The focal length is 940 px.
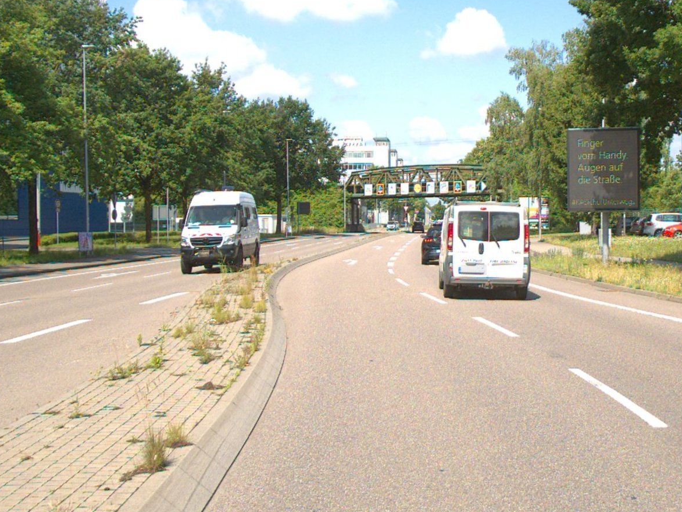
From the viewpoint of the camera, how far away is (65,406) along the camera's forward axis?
24.2ft

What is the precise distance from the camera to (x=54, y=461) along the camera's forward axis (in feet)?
18.4

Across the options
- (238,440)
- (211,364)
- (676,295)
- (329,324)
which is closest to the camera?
(238,440)

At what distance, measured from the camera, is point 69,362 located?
11.2 metres

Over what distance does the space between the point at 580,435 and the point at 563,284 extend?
64.6 feet

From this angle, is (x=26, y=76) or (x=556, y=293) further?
(x=26, y=76)

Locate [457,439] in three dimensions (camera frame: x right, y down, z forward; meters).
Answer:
(0.83, 1.25, 6.70)

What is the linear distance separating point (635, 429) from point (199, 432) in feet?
10.6

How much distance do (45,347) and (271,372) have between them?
488 cm

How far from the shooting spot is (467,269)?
19.5 metres

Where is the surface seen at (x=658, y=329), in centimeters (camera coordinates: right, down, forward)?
(493, 110, 1425)

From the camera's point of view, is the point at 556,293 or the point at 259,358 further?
the point at 556,293

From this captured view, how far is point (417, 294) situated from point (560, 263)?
1521cm

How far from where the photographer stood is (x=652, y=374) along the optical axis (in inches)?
385

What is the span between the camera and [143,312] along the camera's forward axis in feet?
58.7

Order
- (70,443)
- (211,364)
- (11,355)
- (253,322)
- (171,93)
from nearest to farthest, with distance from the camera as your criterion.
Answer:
1. (70,443)
2. (211,364)
3. (11,355)
4. (253,322)
5. (171,93)

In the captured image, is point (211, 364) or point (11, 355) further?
point (11, 355)

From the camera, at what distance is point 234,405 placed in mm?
7316

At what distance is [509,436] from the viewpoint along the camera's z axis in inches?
267

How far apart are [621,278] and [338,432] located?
19099 millimetres

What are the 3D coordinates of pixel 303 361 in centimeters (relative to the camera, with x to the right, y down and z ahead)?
(-41, 114, 1079)

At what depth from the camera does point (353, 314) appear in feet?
54.2

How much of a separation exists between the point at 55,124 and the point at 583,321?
33.6m
